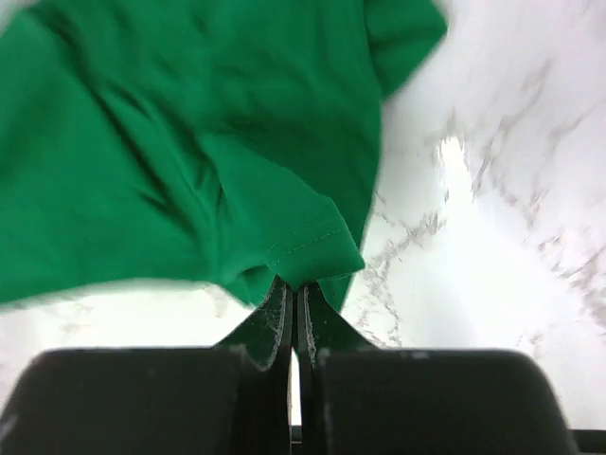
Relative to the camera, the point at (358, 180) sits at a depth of 9 in.
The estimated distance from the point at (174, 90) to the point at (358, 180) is 5 in.
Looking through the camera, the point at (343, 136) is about 9 in away.
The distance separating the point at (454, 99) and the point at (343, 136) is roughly 3 in.
